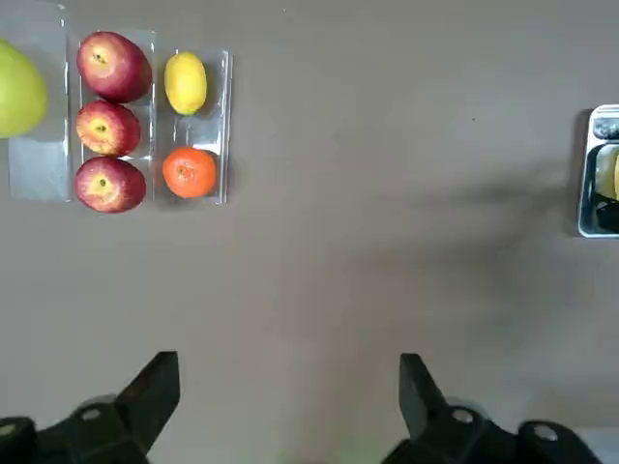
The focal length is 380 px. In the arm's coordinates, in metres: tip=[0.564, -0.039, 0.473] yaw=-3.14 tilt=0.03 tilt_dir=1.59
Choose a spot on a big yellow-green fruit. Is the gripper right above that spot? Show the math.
Big yellow-green fruit: pixel (22, 84)
Going straight down, the gripper lands at: (310, 222)
Error right in the picture: about -0.302 m
Error up in the picture: about 0.173 m
Picture right, in the arm's axes = (cos(yaw), sin(yaw)) = (cos(-3.14), sin(-3.14)) = (-1.000, -0.002)
Picture up, in the arm's axes = (-sin(yaw), cos(yaw)) = (0.002, -1.000)
Move = error right * picture right + error up * picture up = -0.302 * (-1.000, -0.002) + 0.173 * (0.002, -1.000) = (0.302, -0.172) m
New position = tip + move = (0.564, -0.039) + (0.302, -0.172) = (0.866, -0.211) m
Distance to move = sqrt(0.302^2 + (-0.172)^2) = 0.348 m
Lined up (within 0.02 m)? 0.348 >= 0.02, so no
